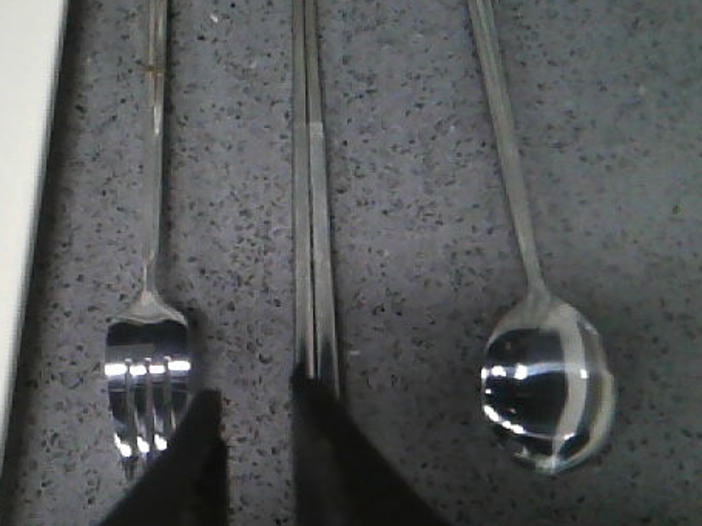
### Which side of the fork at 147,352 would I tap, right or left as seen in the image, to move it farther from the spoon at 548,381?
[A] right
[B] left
A

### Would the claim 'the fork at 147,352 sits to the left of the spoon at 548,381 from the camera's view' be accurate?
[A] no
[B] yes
B

